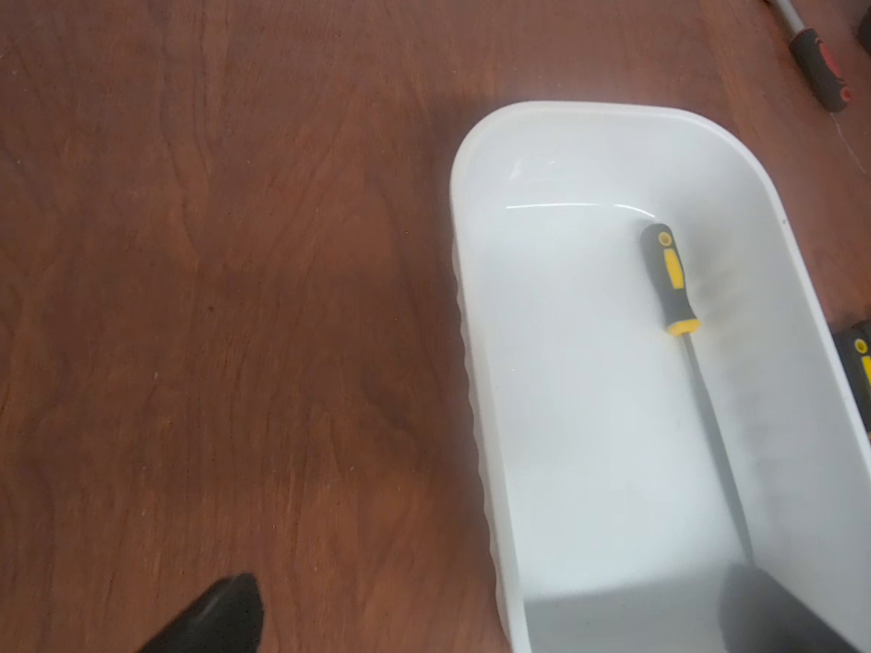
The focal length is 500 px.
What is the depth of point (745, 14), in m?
0.408
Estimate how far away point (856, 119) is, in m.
0.391
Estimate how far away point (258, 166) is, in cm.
26.2
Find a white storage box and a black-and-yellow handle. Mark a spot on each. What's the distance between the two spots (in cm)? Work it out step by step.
White storage box: pixel (607, 514), depth ≈ 24.1 cm
Black-and-yellow handle: pixel (657, 239), depth ≈ 29.4 cm
Offset across the image ≈ 13.6 cm
Depth offset = 29.4 − 24.1 = 5.3 cm
Distance = √(offset across the image² + depth offset²) = √(13.6² + 5.3²) = 14.6 cm
